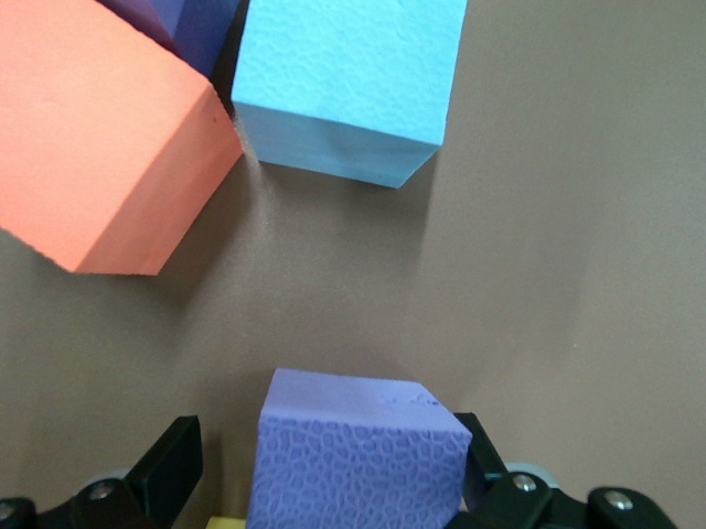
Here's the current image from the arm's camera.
If the purple block near [359, 452] tows the orange block near [118, 138] behind it, which way is the pair heading in the image, left or right?
Answer: Right.
If I exchange the positions of the orange block near [118, 138] and the purple block near [359, 452], which way does the purple block near [359, 452] travel in this photo, left or right?
Answer: Left.
If someone viewed this photo upside down, would the blue block near [342, 83] look lower than the purple block near [359, 452] to them?
Answer: Yes.
